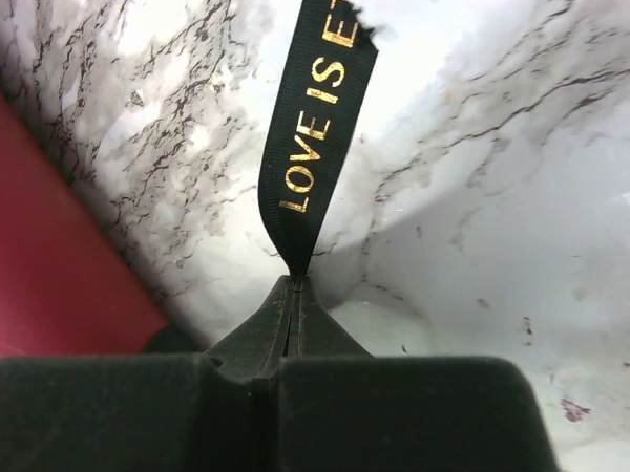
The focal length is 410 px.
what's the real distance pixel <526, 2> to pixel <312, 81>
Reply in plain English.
Around 0.057m.
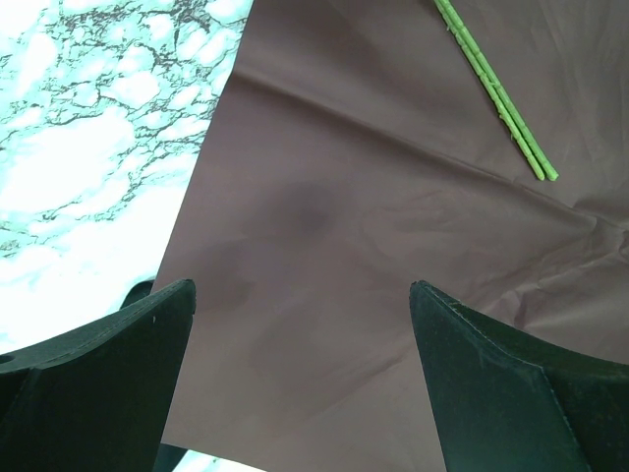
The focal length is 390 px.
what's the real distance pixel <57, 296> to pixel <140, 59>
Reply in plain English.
Around 0.188m.
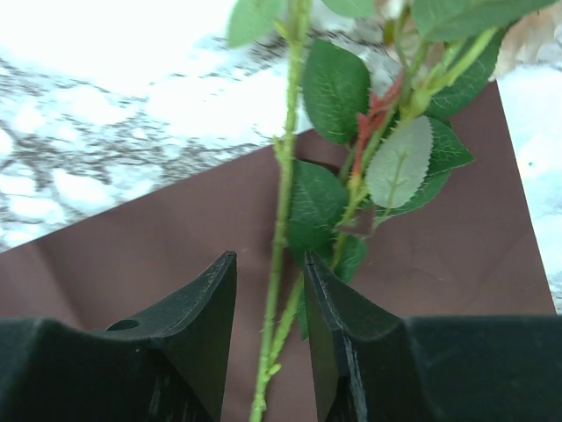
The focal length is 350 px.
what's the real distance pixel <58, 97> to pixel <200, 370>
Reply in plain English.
Around 0.169m.
